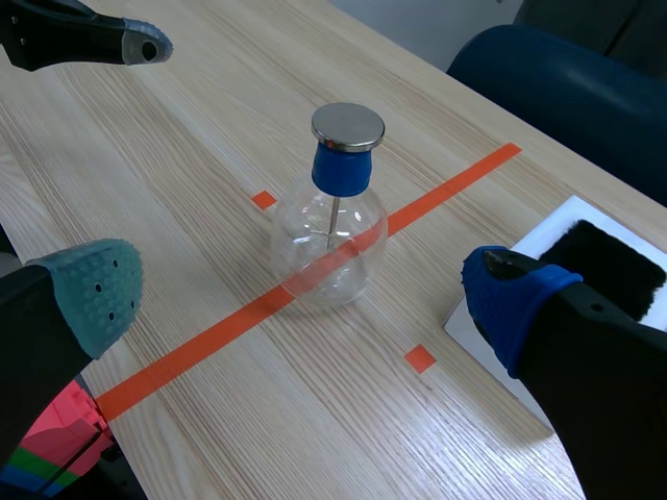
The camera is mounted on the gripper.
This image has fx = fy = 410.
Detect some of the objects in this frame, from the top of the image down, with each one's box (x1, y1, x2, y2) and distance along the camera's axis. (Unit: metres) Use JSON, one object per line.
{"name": "dark blue chair", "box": [448, 25, 667, 206], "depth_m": 0.554}
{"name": "clear glass bottle", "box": [271, 103, 387, 306], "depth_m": 0.292}
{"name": "white box", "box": [444, 196, 667, 430], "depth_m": 0.335}

